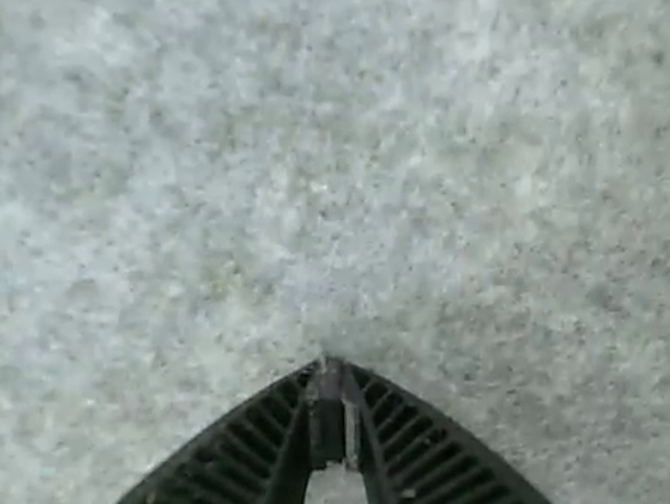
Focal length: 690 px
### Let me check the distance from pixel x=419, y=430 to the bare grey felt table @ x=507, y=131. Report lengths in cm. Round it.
Roughly 5 cm.

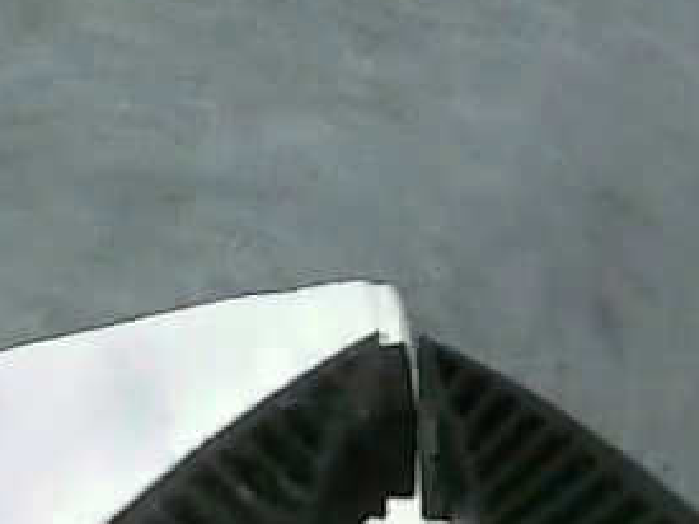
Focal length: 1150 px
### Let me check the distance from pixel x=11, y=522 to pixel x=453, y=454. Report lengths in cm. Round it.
Roughly 20 cm.

